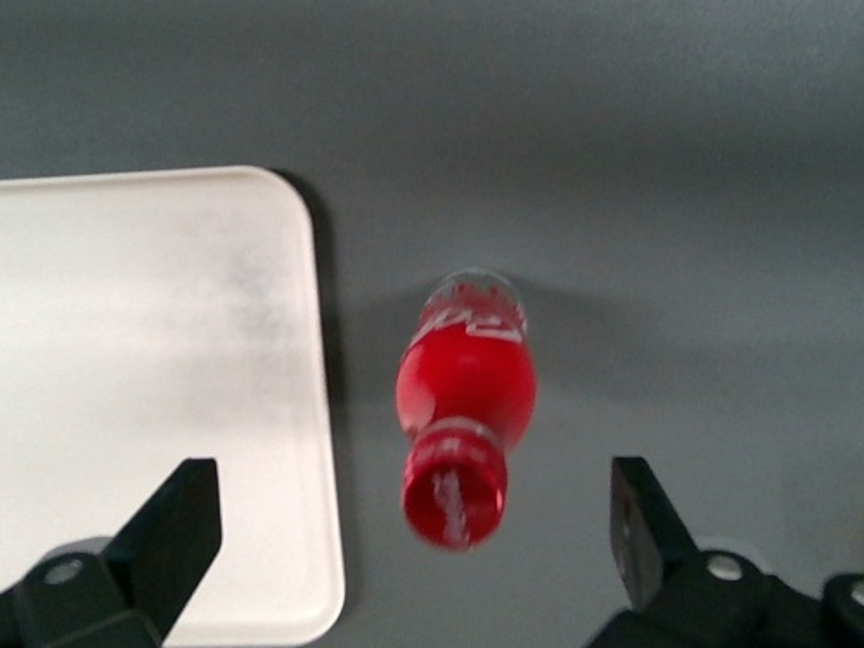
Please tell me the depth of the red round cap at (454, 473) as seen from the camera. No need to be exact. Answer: In this image, the depth of the red round cap at (454, 473) is roughly 17 cm.
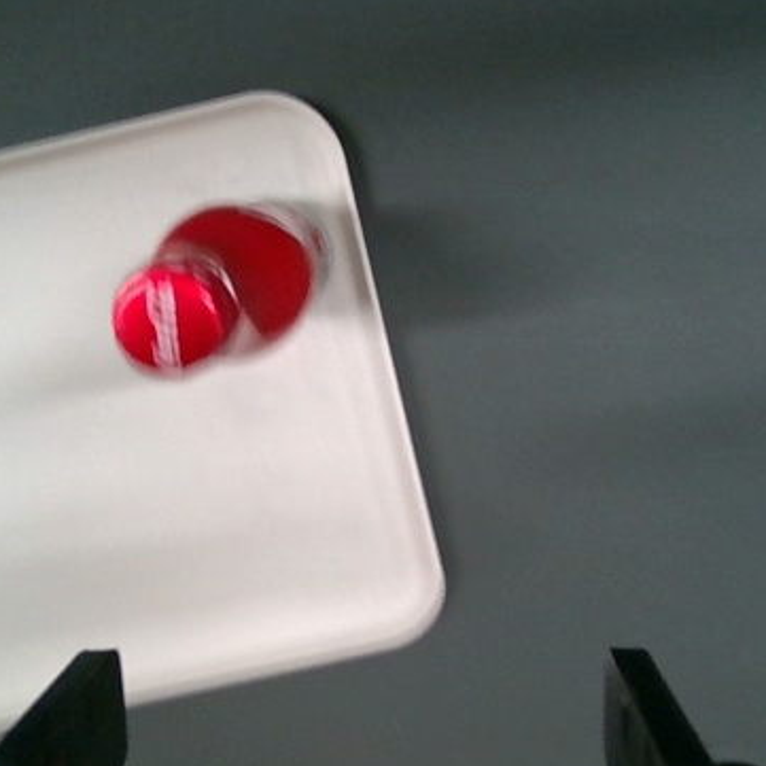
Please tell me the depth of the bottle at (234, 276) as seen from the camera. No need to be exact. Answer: In this image, the depth of the bottle at (234, 276) is roughly 21 cm.
